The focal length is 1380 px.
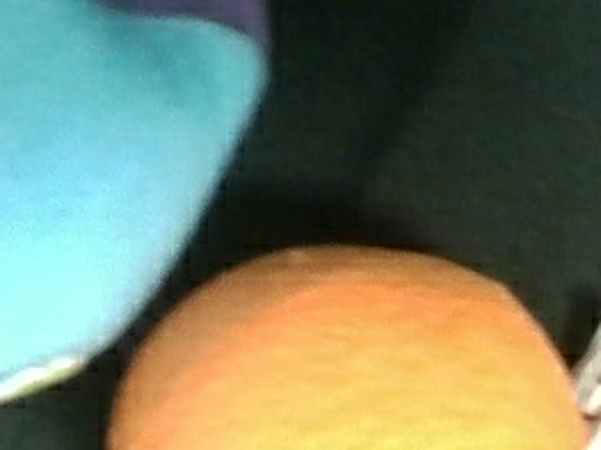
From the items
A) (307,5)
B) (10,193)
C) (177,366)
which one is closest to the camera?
(10,193)

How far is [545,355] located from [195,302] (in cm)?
5.0

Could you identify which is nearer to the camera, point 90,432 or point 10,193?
point 10,193

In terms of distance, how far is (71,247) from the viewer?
165 mm

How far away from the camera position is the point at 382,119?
23.4 cm

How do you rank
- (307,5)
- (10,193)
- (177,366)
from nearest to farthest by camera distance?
1. (10,193)
2. (177,366)
3. (307,5)

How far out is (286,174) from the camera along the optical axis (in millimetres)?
236

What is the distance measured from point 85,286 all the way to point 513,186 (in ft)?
0.285

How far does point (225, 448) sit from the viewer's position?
0.583 ft

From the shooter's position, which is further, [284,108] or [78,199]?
[284,108]

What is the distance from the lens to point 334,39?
235mm

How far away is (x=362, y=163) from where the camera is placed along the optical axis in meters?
0.234

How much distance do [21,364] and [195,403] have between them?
23mm

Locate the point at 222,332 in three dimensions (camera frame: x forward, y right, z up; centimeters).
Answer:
(18.7, -1.0, -1.4)

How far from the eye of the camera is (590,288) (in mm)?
230

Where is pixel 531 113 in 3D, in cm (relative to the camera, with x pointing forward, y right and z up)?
(23.1, 3.9, 1.9)

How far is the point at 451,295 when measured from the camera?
0.188 m

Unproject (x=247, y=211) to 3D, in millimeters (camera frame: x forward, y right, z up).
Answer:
(236, -9, 2)

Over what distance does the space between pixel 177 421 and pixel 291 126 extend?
0.069m

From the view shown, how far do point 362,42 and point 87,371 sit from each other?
7.2 centimetres

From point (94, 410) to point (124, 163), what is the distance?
8.5 cm

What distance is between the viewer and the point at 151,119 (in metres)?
0.166
